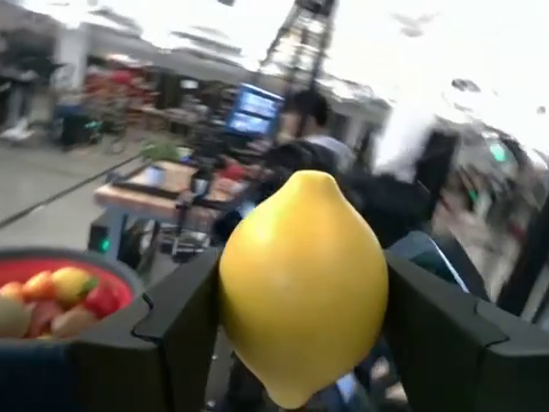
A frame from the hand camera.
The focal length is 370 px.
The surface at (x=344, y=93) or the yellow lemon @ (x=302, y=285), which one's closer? The yellow lemon @ (x=302, y=285)
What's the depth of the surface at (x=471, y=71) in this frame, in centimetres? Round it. About 421 cm
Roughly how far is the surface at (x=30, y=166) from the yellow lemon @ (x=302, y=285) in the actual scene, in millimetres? About 5450 mm
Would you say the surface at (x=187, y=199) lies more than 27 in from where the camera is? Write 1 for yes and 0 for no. 1
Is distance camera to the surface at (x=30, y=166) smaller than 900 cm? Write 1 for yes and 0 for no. 1
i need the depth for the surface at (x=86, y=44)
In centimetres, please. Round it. About 507 cm
